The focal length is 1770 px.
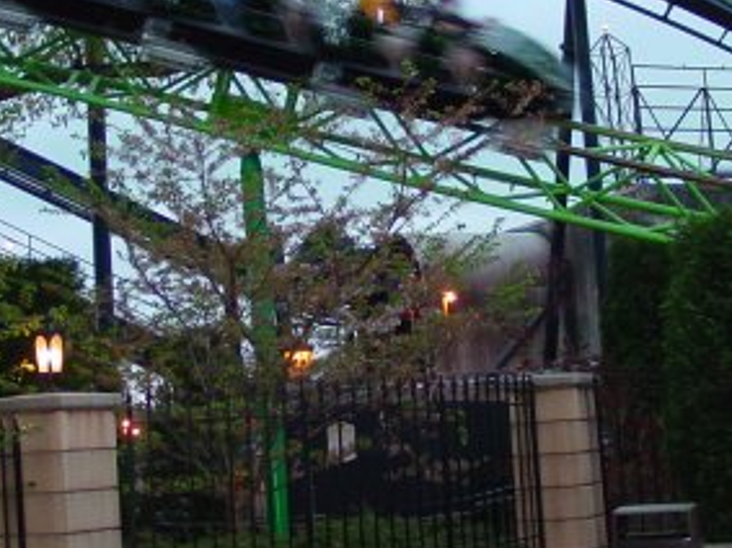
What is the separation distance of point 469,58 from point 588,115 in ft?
23.4

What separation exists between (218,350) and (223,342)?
5.0 inches

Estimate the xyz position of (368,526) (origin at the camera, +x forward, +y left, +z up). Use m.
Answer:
(16.12, -0.02, -2.27)

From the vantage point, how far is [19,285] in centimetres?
2034

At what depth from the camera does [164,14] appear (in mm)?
25715

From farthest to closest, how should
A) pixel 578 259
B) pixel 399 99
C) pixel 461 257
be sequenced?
pixel 578 259
pixel 399 99
pixel 461 257

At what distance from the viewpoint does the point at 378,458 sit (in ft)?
53.6

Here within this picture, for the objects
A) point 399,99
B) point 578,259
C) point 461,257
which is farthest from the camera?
point 578,259

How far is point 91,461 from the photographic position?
12.4m

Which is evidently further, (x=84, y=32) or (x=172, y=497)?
(x=84, y=32)

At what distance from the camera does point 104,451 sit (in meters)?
12.6

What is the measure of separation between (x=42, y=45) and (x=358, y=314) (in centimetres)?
1146

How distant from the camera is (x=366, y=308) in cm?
1853

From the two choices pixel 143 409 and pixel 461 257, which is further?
pixel 461 257

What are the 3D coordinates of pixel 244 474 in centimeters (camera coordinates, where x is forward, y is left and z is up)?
(1622, 111, -182)

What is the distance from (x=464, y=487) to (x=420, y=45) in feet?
38.0

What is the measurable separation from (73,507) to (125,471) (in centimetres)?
122

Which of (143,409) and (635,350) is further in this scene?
(635,350)

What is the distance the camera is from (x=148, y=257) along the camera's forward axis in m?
18.1

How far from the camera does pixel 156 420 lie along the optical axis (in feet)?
50.0

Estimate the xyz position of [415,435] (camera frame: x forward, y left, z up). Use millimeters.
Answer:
(14866, -410, -1346)

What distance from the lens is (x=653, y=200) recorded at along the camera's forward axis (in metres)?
31.2

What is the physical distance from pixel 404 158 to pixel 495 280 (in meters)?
13.4
